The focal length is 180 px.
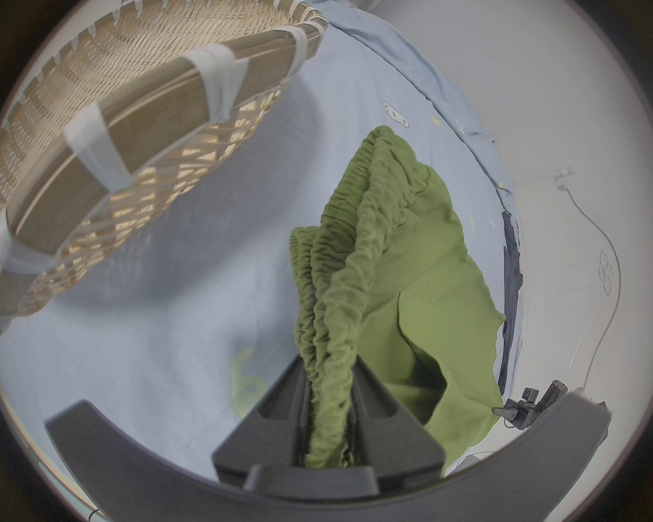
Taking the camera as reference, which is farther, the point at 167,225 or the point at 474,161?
the point at 474,161

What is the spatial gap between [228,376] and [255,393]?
1.9 cm

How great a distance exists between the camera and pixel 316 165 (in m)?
0.125

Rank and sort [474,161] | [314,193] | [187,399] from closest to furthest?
[187,399]
[314,193]
[474,161]

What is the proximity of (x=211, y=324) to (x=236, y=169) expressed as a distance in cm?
9.3

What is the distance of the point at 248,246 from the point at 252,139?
0.257ft

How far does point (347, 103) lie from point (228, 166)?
0.158 metres

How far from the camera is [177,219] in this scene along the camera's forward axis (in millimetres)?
78

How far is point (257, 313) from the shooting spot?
0.308 feet

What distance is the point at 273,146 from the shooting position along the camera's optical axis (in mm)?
110

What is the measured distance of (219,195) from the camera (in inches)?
3.58

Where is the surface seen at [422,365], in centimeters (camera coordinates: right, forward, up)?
(9.9, 15.1, -10.7)

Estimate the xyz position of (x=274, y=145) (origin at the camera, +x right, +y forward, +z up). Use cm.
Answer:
(-3.7, 11.1, 8.4)

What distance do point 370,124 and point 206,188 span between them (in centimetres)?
18.1

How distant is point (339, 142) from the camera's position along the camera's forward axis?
0.139m

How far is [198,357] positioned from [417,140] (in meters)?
0.343

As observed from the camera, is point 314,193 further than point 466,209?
No

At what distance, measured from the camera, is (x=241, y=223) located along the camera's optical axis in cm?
9.6

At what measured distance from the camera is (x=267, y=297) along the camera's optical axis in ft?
0.321

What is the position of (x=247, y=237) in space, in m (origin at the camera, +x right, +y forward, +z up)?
(-0.046, 0.097, 0.014)

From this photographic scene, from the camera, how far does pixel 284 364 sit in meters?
0.097

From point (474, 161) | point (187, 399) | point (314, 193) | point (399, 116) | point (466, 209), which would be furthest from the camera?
point (474, 161)

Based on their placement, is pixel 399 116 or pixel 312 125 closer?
pixel 312 125
